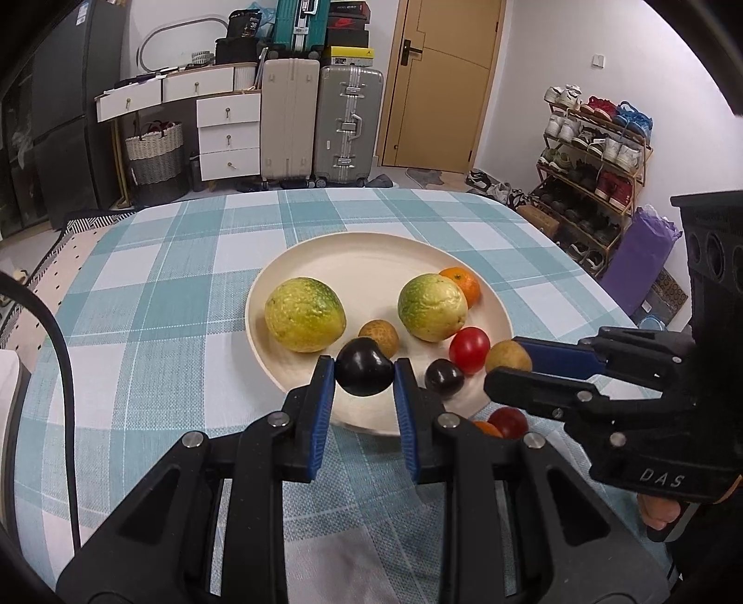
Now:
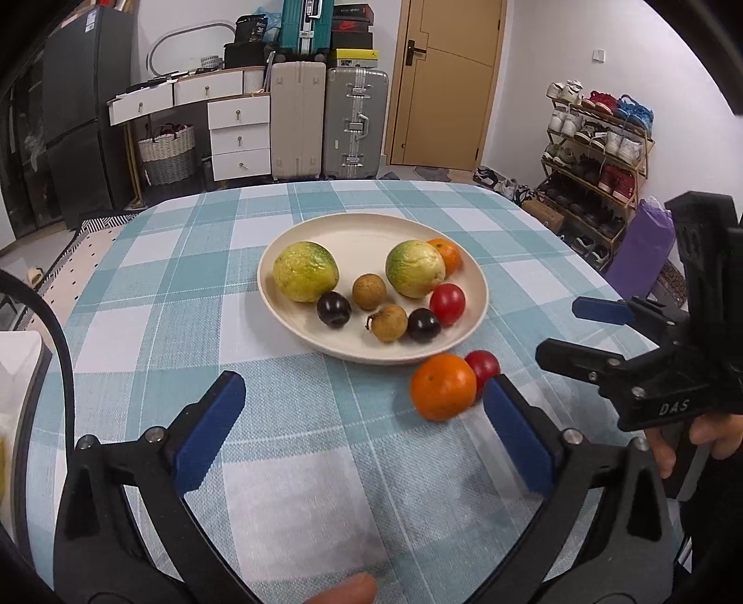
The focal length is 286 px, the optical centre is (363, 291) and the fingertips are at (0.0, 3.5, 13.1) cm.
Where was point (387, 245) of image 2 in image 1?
[393, 270]
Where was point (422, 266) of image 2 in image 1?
[445, 310]
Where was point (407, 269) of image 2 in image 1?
[427, 313]
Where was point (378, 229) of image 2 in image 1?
[383, 251]
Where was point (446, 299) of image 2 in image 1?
[469, 347]
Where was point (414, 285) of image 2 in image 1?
[434, 331]
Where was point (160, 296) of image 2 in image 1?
[135, 332]
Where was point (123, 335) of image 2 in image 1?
[96, 380]
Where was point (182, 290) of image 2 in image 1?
[160, 326]
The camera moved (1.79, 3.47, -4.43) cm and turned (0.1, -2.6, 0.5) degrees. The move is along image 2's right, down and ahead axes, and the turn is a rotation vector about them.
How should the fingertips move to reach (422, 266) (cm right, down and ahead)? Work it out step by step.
Same point in image 1: (445, 310)
Lens distortion: small
With the camera's turn undone = (445, 310) rotated by (-0.1, 2.6, -0.5) degrees = (459, 310)
Shift in y = 310 − 266 = 44 px
Pixels from centre = 310 − 291 = 19 px
Depth = (focal length × move down − pixels from centre × move ahead) ÷ shift = (286 × 3.47 − 19 × (-4.43)) ÷ 44 = (992.42 − (-84.17)) ÷ 44 = 1076.59 ÷ 44 = 24.5 cm
Right of the camera = (x − centre x) × depth ÷ focal length = (422 − 363) × 24.5 ÷ 286 = 5.1 cm
Down from the camera = (y − centre y) × depth ÷ focal length = (266 − 291) × 24.5 ÷ 286 = -2.1 cm
Offset = (right, down, depth) − fingertips = (5.1, -2.1, 24.5) − (0.0, 3.5, 13.1) = (5.1, -5.6, 11.4) cm
Would closing now pinch that exact spot? no
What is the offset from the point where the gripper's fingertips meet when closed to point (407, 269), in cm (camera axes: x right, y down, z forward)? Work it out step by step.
Same point in image 1: (427, 313)
Lens distortion: small
With the camera's turn undone = (427, 313) rotated by (-0.1, 2.6, -0.5) degrees = (441, 313)
Shift in y = 313 − 269 = 44 px
Pixels from centre = 313 − 291 = 22 px
Depth = (focal length × move down − pixels from centre × move ahead) ÷ shift = (286 × 3.47 − 22 × (-4.43)) ÷ 44 = (992.42 − (-97.46)) ÷ 44 = 1089.88 ÷ 44 = 24.8 cm
Right of the camera = (x − centre x) × depth ÷ focal length = (407 − 363) × 24.8 ÷ 286 = 3.8 cm
Down from the camera = (y − centre y) × depth ÷ focal length = (269 − 291) × 24.8 ÷ 286 = -1.9 cm
Offset = (right, down, depth) − fingertips = (3.8, -1.9, 24.8) − (0.0, 3.5, 13.1) = (3.8, -5.4, 11.7) cm
Would closing now pinch that exact spot? no
